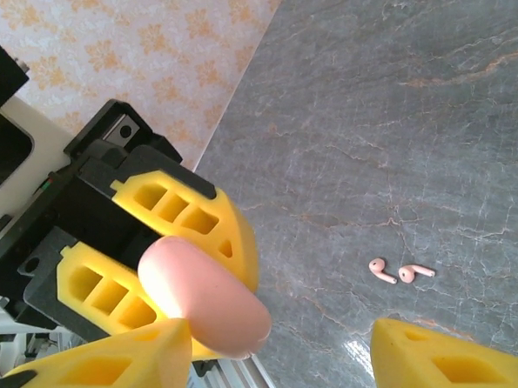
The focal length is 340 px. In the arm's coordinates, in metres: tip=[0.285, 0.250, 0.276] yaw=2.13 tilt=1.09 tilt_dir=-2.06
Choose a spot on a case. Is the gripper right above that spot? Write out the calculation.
Case: pixel (207, 300)
Going straight down, the gripper lands at: (511, 347)
Gap right in the picture ≈ -0.017 m
Gap up in the picture ≈ 0.010 m
Picture right, in the arm's axes = (cos(yaw), sin(yaw)) = (cos(2.13), sin(2.13)) = (-0.531, 0.848)
Picture up, in the arm's axes = (-sin(yaw), cos(yaw)) = (-0.848, -0.531)
Move = gap right × picture right + gap up × picture up = -0.017 × (-0.531, 0.848) + 0.010 × (-0.848, -0.531) = (0.001, -0.020) m
New position = tip + move = (0.285, 0.250) + (0.001, -0.020) = (0.286, 0.230) m
Distance to move = √(0.001² + (-0.020)²) = 0.02002 m
Lined up (within 0.02 m)? 0.02002 ≥ 0.02, so no
